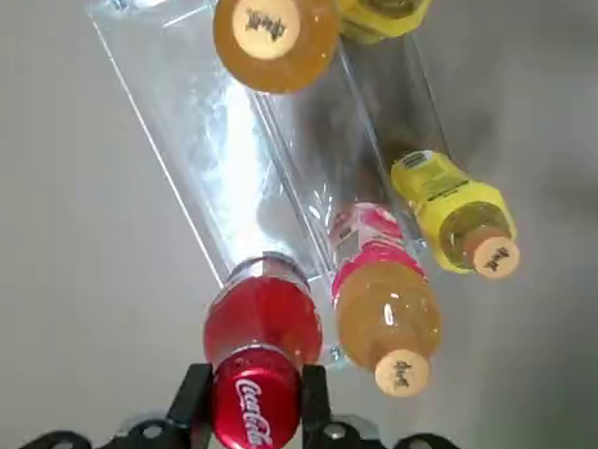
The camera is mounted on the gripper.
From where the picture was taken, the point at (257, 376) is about 134 millimetres away.
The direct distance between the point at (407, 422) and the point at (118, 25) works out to 543 millimetres.
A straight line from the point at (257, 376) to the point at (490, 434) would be 591 millimetres long.
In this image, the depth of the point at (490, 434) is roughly 622 millimetres.
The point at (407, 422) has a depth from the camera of 621 millimetres.
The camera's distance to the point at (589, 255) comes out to 545 millimetres.
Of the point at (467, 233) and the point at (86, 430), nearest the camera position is the point at (467, 233).
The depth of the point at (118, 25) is 321 millimetres.
